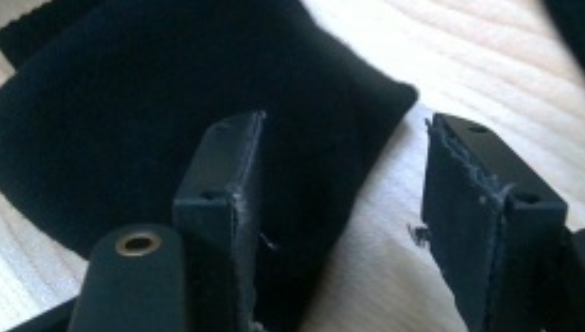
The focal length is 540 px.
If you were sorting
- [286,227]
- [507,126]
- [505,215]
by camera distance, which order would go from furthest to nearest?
1. [507,126]
2. [286,227]
3. [505,215]

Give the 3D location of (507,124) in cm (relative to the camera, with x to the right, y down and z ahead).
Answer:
(5.6, -1.1, 14.0)

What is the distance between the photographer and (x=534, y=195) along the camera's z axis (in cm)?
7.2

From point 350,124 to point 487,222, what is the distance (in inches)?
2.37

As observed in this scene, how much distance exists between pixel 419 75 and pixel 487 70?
0.019 meters

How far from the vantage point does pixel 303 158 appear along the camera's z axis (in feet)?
0.383

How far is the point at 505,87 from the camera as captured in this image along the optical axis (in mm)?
144

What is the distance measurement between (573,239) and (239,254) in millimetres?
44

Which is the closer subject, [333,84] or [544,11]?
[333,84]

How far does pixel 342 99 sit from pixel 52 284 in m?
0.083

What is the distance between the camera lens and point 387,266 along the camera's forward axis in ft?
0.416

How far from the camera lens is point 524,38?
15.0cm

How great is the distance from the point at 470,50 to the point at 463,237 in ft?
0.266

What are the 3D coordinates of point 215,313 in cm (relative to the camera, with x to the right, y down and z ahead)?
(-1.1, 2.0, 7.5)

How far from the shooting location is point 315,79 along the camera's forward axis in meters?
0.126

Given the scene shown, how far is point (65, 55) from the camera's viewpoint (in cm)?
13.0

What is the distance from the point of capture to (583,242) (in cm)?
6.9

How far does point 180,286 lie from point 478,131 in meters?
0.058

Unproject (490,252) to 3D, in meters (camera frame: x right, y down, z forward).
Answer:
(0.028, 0.012, 0.075)

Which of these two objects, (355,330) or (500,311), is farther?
(355,330)

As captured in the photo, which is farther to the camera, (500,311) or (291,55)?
(291,55)

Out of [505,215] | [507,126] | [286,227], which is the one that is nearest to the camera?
[505,215]

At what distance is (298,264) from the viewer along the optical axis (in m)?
0.118
